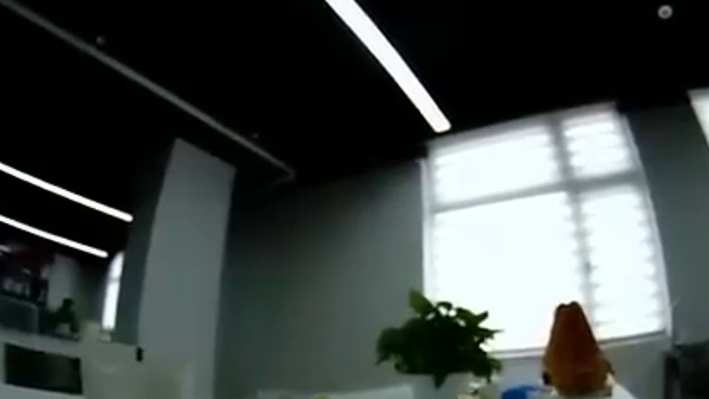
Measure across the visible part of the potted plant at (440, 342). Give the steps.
Actual size: about 28.8 cm
Endpoints: (401, 372), (479, 313)
Size in the image = sqrt((479 - 401)^2 + (372 - 313)^2) = 98 px
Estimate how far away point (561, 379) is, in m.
1.102
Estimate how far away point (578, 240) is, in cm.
222.0
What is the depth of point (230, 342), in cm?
333.1
